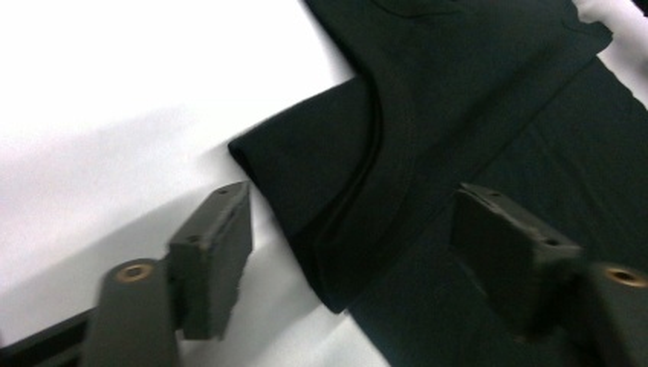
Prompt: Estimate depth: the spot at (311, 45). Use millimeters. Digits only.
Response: 171

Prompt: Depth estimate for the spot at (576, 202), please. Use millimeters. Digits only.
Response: 214

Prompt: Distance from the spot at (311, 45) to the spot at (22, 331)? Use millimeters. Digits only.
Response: 157

